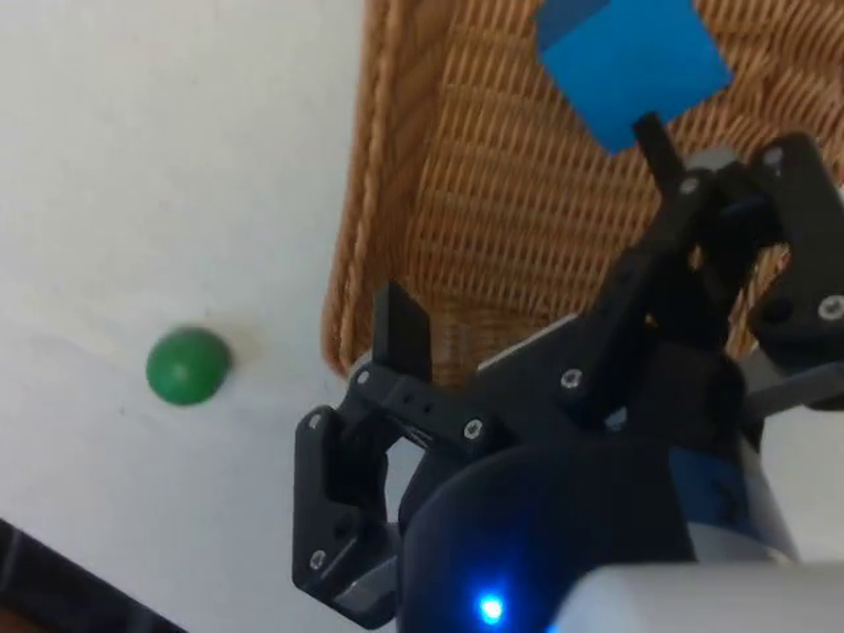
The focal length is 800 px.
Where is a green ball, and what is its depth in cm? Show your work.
Position in the image: (189, 363)
Edge pixels: (162, 399), (212, 332)
Size in the image = √((212 − 162)² + (399 − 332)²) = 84 px
Real size ≈ 4.6 cm
Depth = focal length × real size / size in the image = 800 × 4.6 / 84 = 43.8 cm
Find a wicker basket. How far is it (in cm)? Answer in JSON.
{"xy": [484, 203], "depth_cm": 38.2}
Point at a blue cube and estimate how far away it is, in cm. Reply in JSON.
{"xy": [625, 60], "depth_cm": 27.8}
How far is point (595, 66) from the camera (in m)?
0.281
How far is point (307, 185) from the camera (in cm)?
40.1
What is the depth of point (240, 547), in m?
0.604
